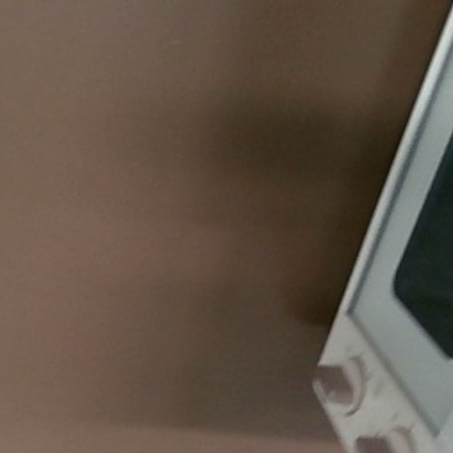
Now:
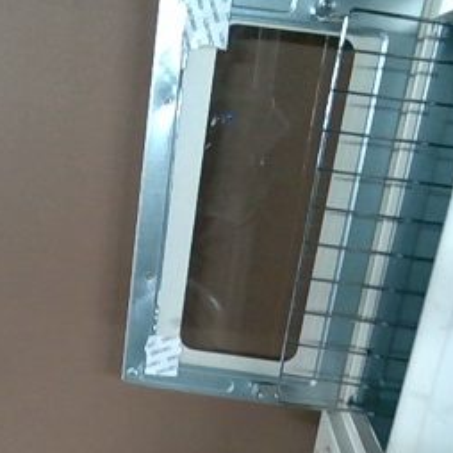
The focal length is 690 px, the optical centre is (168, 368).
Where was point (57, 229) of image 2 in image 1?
[30, 73]
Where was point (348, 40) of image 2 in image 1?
out of view
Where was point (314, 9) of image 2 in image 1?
out of view
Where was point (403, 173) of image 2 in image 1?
out of view
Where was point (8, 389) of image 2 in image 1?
out of view
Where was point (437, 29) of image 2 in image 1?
out of view
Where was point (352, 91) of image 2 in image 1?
out of view
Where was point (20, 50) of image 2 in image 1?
out of view
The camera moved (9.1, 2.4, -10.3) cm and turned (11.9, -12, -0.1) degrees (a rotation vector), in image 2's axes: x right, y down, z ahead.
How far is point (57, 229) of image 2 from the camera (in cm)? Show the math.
Match in image 1: (30, 73)
Lens distortion: small
Without the rotation = (30, 73) rotated by (-11.9, 12, 0.1) degrees = (181, 235)
Disparity in x = 181 − 57 = 124 px
Pixels from centre = 181 − 168 = 13 px
Depth = (focal length × move right − pixels from centre × move ahead) ÷ disparity = (690 × 9.1 − 13 × (-10.3)) ÷ 124 = (6279 − (-133.9)) ÷ 124 = 6412.9 ÷ 124 = 51.7 cm
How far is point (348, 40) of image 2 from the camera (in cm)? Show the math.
Match in image 1: out of view, so can't triangulate
Estimated depth ≈ 44.5 cm
